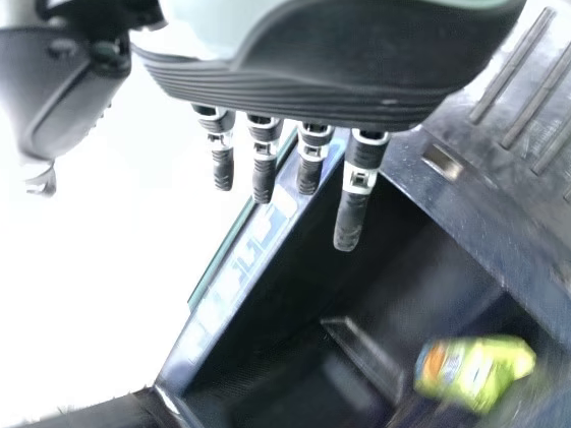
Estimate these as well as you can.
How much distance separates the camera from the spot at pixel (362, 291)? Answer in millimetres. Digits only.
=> 544
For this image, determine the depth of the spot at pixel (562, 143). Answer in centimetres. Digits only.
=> 13.5
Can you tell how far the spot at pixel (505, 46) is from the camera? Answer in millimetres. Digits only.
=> 145
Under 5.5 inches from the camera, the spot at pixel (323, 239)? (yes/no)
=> No.
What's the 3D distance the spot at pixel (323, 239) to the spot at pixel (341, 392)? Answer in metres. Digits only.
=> 0.294
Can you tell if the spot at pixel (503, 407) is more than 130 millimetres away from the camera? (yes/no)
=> Yes.
